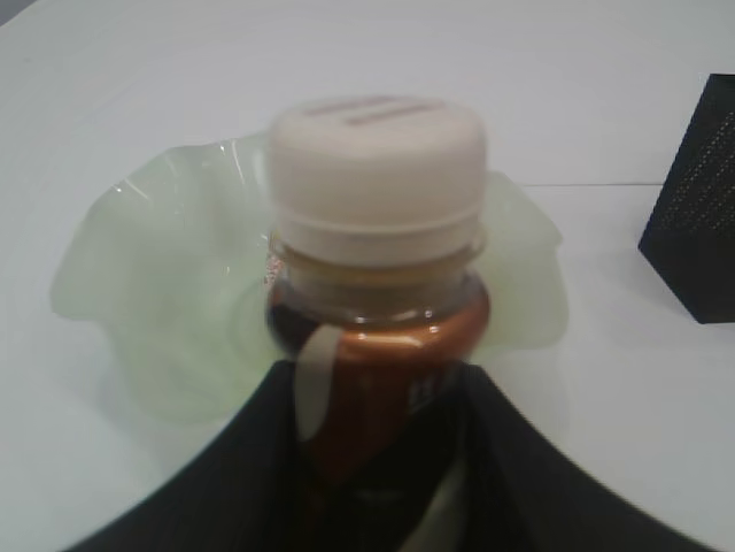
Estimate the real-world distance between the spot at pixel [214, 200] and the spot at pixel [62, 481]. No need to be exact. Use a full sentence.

Going straight from the spot at pixel [214, 200] to the spot at pixel [62, 481] covers 15 centimeters.

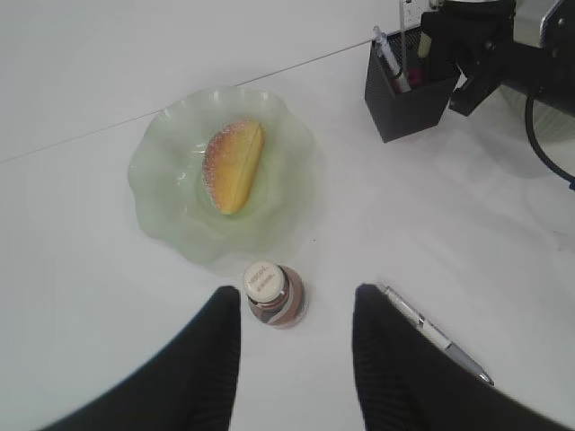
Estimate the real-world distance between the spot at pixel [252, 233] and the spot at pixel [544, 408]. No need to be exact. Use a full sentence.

Going straight from the spot at pixel [252, 233] to the spot at pixel [544, 408] covers 35 centimeters.

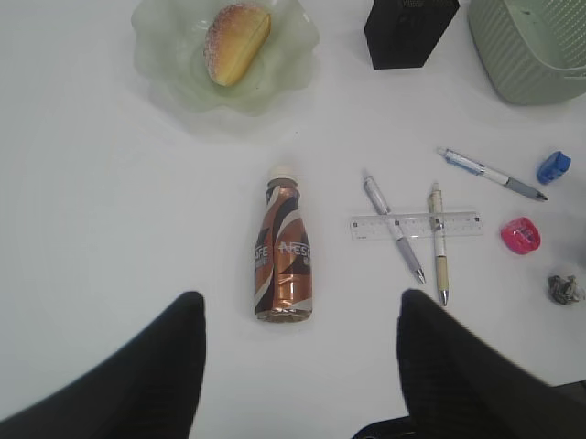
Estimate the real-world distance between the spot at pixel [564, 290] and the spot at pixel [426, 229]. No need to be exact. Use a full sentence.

Going straight from the spot at pixel [564, 290] to the spot at pixel [426, 229] covers 16 centimeters.

